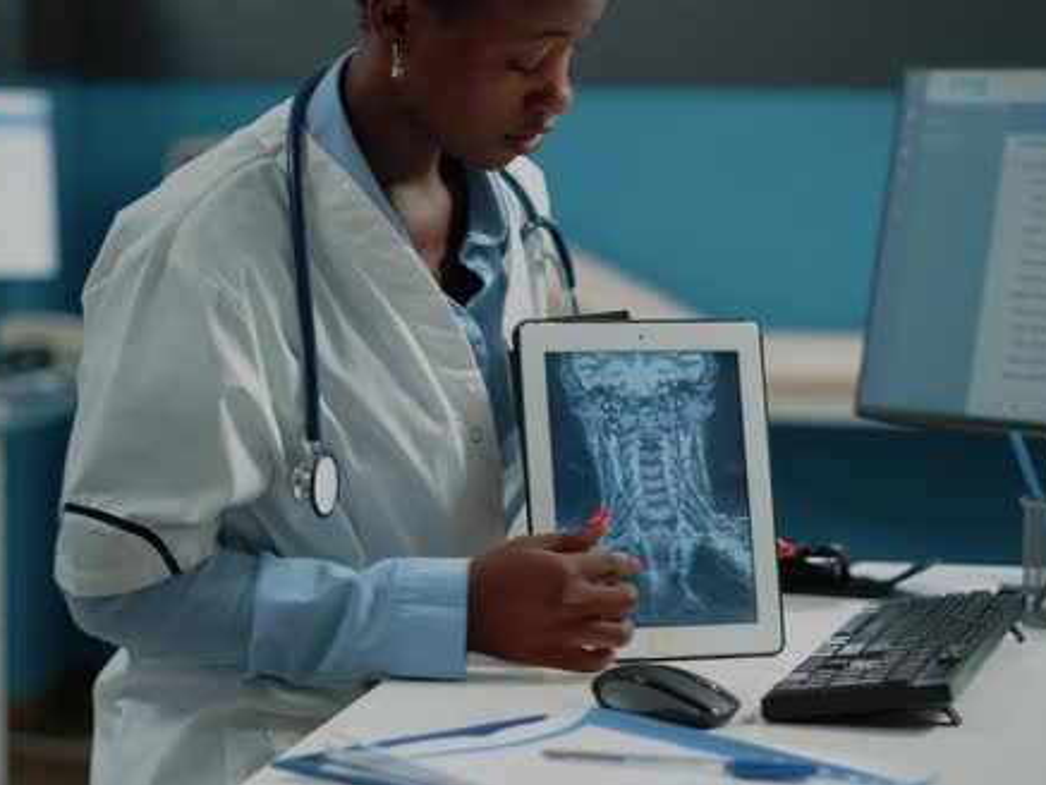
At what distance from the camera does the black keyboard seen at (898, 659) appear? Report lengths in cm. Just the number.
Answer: 195.8
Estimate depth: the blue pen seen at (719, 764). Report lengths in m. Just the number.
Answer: 1.781
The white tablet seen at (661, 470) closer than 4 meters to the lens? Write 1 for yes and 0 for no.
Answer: 1
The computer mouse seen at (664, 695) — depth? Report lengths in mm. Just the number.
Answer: 1881
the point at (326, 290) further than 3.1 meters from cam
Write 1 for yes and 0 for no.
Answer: 0
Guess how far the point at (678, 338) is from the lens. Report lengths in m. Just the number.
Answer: 2.128
